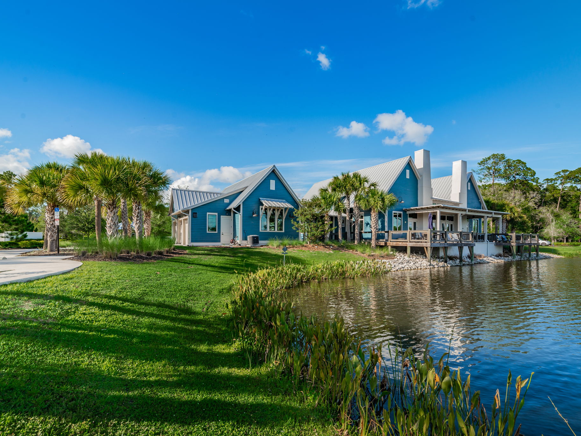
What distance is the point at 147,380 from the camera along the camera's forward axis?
153 inches

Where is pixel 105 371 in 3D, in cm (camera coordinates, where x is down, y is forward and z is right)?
(202, 393, -243)

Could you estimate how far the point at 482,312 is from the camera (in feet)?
31.5

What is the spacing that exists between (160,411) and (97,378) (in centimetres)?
104

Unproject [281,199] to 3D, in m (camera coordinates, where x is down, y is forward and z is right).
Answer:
(-1.59, 25.75, -0.77)

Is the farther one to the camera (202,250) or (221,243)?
(221,243)

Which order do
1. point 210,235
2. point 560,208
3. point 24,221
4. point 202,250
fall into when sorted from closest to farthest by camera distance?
point 202,250, point 210,235, point 24,221, point 560,208

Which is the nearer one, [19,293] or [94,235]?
[19,293]

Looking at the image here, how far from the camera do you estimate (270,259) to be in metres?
17.2

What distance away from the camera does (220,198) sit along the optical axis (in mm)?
24215

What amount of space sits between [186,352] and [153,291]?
396 cm

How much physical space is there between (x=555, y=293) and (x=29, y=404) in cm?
1683

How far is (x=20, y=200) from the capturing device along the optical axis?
18.1 m

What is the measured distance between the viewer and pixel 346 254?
2127 cm

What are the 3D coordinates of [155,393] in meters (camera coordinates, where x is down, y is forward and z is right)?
(2.13, 3.64, -1.65)

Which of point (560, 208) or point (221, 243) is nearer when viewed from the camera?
point (221, 243)

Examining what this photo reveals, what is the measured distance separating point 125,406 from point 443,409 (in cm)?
335

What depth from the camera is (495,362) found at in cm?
585

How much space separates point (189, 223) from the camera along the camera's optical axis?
22.7 m

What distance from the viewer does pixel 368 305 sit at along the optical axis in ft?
33.3

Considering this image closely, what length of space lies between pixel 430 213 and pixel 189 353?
25.8m

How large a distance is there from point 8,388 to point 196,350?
241 cm

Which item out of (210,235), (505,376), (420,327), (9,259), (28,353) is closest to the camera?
(28,353)
